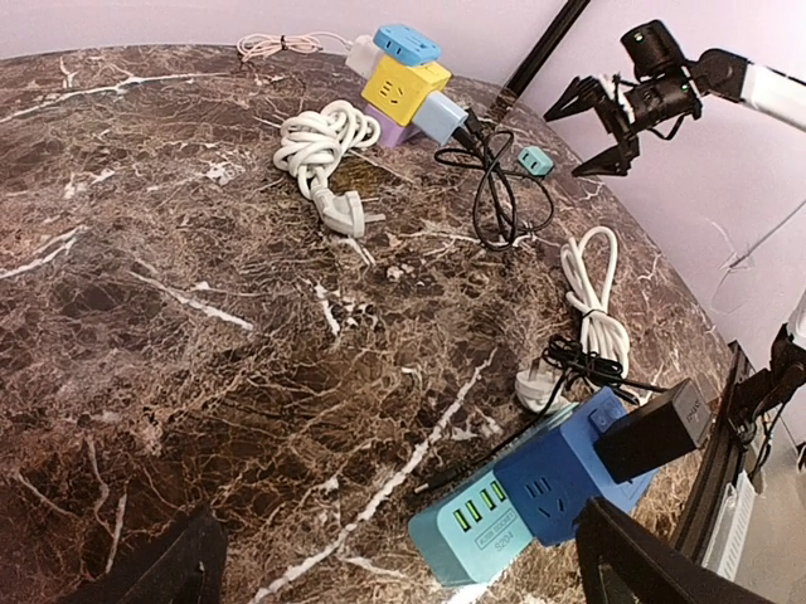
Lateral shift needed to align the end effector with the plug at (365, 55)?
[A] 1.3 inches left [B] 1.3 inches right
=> A
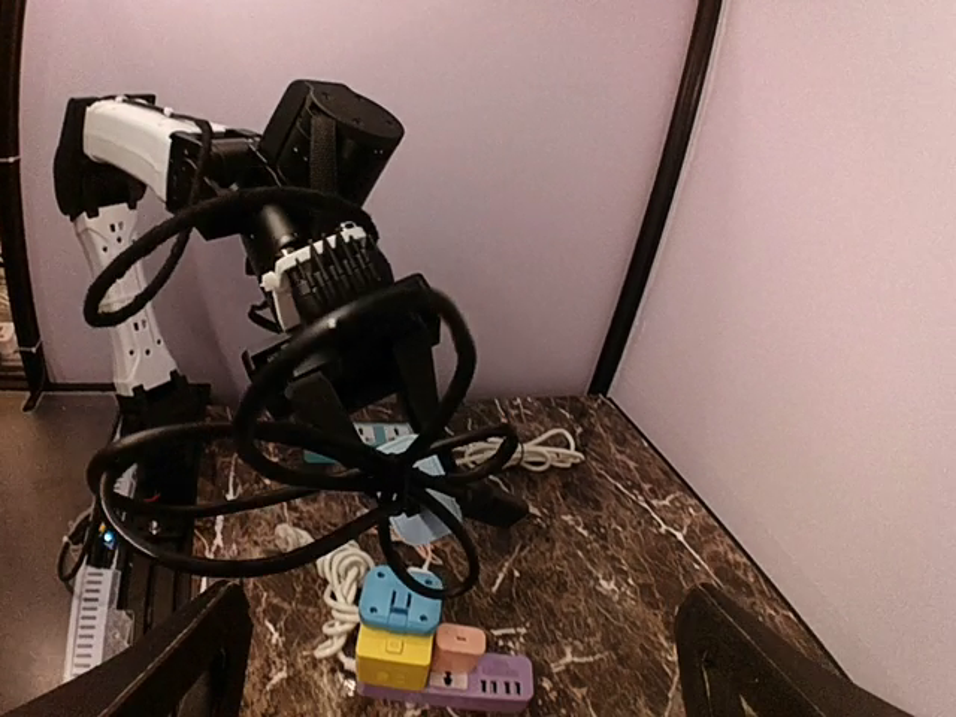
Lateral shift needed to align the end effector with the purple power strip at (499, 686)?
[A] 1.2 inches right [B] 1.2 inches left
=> A
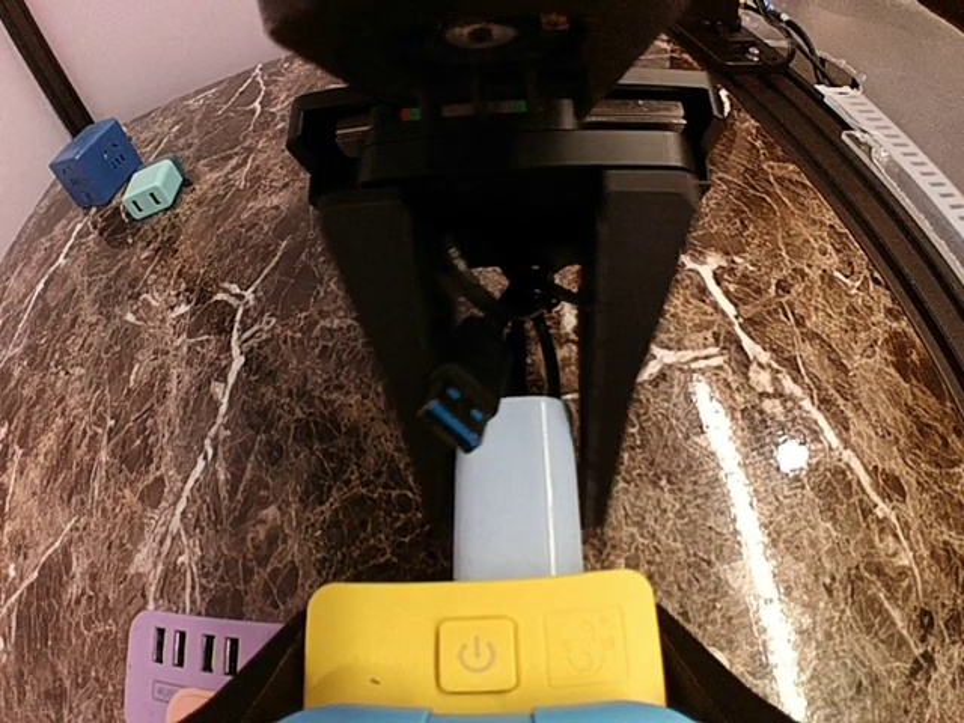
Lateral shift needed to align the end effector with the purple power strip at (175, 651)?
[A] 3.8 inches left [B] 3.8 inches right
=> A
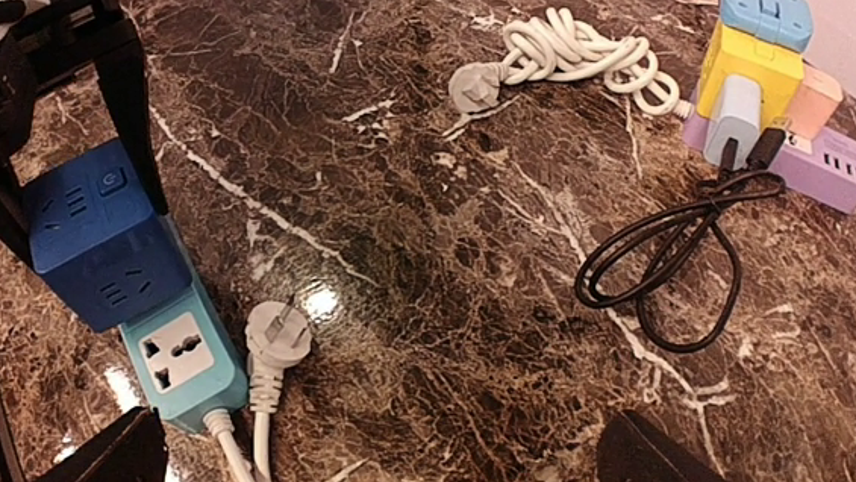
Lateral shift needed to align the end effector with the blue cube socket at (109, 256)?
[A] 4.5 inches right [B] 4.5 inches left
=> B
